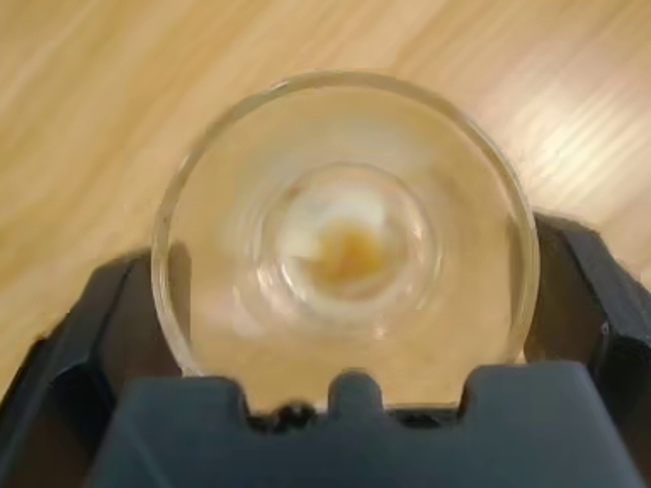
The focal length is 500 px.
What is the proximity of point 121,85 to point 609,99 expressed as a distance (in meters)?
0.176

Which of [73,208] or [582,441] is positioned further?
[73,208]

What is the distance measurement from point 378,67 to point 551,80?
62 mm

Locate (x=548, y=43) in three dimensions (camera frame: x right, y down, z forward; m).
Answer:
(0.079, -0.071, 0.179)

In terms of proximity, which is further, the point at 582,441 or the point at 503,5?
the point at 503,5

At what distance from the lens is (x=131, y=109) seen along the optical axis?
0.190m

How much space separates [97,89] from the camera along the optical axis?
0.190 m

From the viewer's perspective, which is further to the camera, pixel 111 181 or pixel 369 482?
pixel 111 181

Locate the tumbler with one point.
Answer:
[344, 232]

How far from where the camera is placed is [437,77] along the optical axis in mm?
182

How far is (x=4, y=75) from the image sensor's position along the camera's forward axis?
19.2 cm

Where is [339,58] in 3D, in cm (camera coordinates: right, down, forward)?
(0.5, -6.6, 18.4)

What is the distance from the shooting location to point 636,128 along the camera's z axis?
17.8 centimetres

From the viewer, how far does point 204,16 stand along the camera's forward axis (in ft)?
0.611

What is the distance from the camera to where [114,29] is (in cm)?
18.8

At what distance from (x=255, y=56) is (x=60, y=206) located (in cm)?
9.1

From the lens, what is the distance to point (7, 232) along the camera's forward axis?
19.5 centimetres

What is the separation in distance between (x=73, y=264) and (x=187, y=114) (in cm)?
7.0
